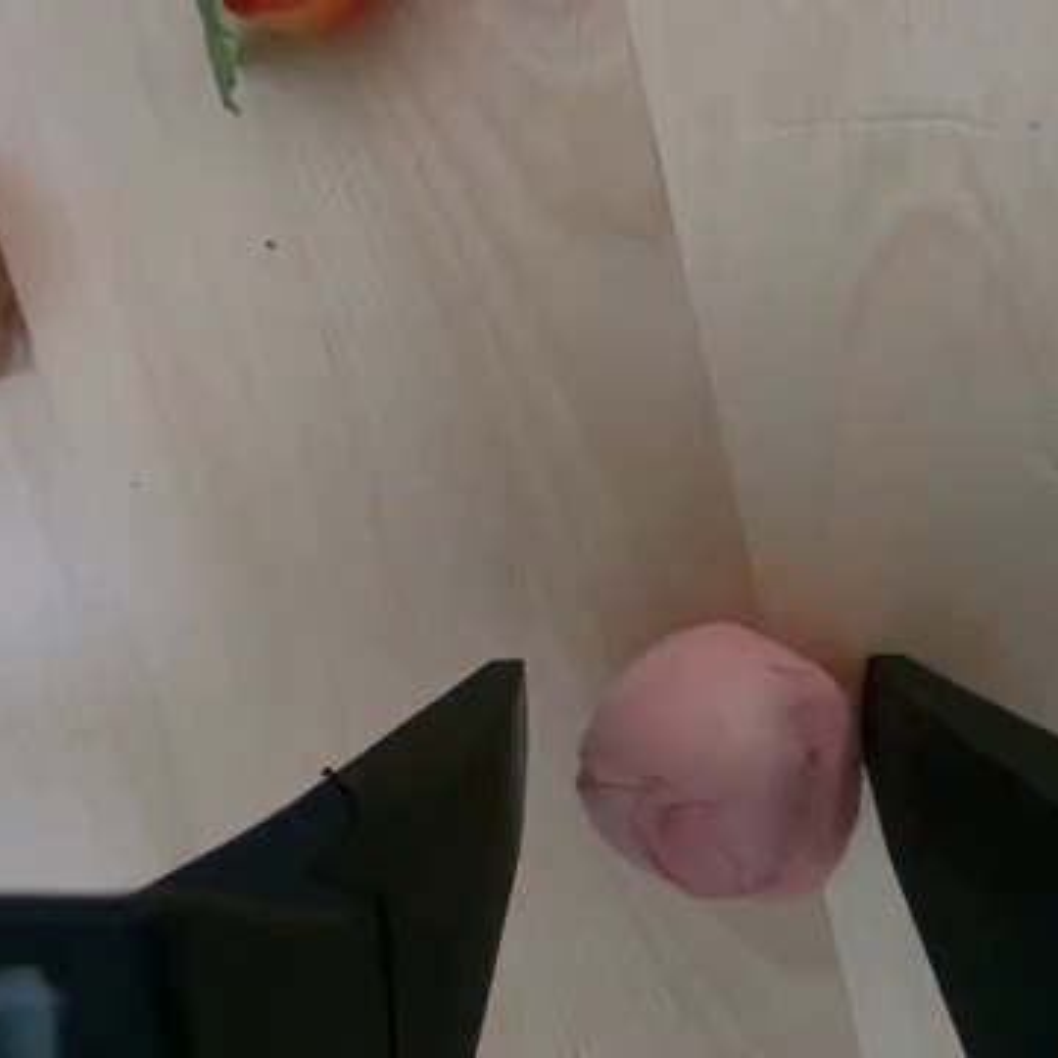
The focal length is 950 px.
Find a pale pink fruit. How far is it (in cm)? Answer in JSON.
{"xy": [721, 756], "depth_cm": 9.5}
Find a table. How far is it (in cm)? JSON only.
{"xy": [983, 265], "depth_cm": 9.3}
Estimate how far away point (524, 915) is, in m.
0.132
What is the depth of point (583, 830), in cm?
12.5
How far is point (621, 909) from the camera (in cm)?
12.6
